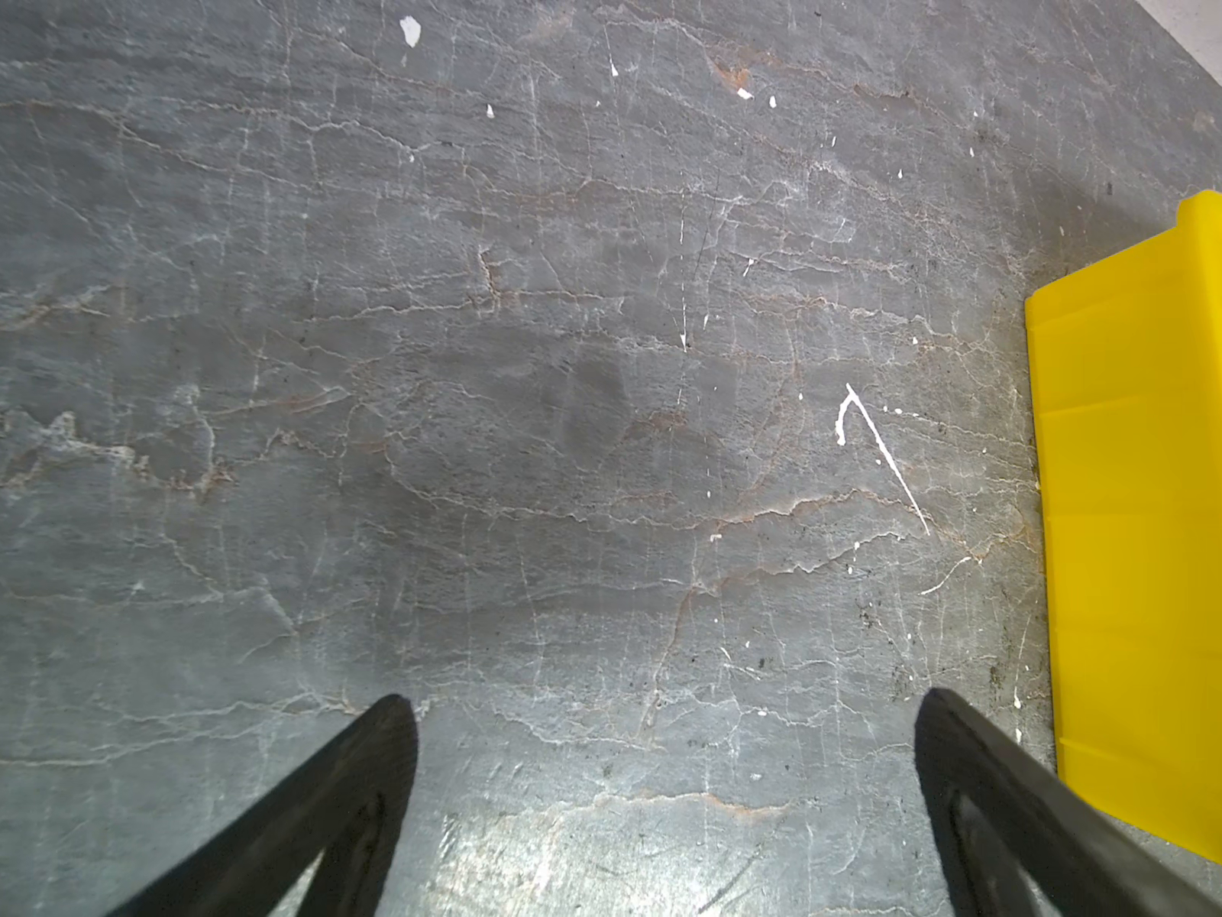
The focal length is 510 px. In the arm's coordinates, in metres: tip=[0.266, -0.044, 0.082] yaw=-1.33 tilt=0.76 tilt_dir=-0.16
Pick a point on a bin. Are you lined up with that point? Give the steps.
Bin: at (1216, 351)
Going straight down, the gripper lands at: (579, 670)
Gap right in the picture ≈ 0.212 m
Gap up in the picture ≈ 0.100 m
Picture right, in the arm's axes = (cos(yaw), sin(yaw)) = (cos(-1.33), sin(-1.33)) = (0.238, -0.971)
Picture up, in the arm's axes = (-sin(yaw), cos(yaw)) = (0.971, 0.238)
Move = gap right × picture right + gap up × picture up = 0.212 × (0.238, -0.971) + 0.100 × (0.971, 0.238) = (0.148, -0.182) m
New position = tip + move = (0.266, -0.044) + (0.148, -0.182) = (0.414, -0.226) m
Length of the move = √(0.148² + (-0.182)²) = 0.235 m
Lined up (within 0.02 m)? 0.235 ≥ 0.02, so no
